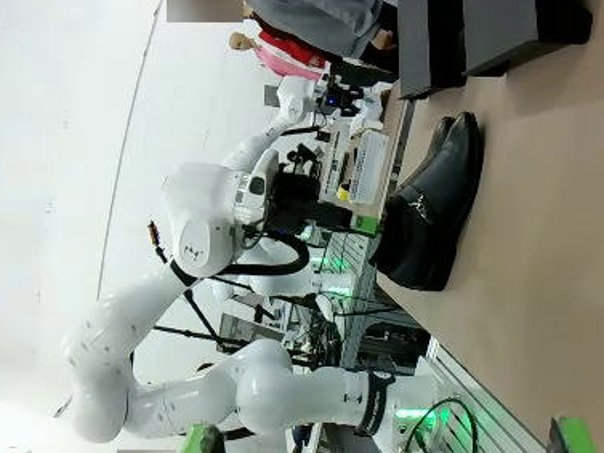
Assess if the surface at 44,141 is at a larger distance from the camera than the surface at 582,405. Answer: Yep
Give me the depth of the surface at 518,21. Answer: 583 millimeters
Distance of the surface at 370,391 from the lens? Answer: 1060 millimeters
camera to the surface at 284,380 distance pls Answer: 1018 millimeters
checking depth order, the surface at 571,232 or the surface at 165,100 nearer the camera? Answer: The surface at 571,232
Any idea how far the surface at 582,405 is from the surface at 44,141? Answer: 4737 millimeters
